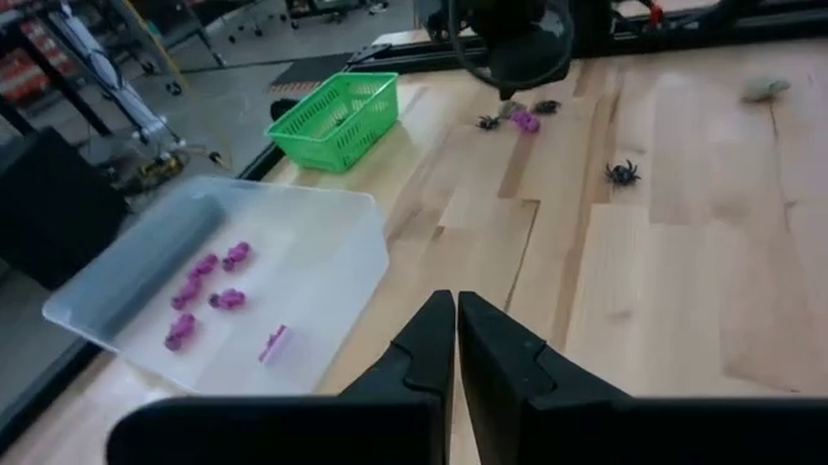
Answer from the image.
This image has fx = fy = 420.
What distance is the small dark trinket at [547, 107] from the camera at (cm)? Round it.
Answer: 48
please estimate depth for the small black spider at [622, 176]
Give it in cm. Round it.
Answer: 37
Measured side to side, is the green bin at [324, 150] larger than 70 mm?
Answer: yes
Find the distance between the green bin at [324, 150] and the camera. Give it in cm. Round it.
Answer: 47
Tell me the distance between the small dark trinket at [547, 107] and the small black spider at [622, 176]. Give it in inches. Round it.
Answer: 6
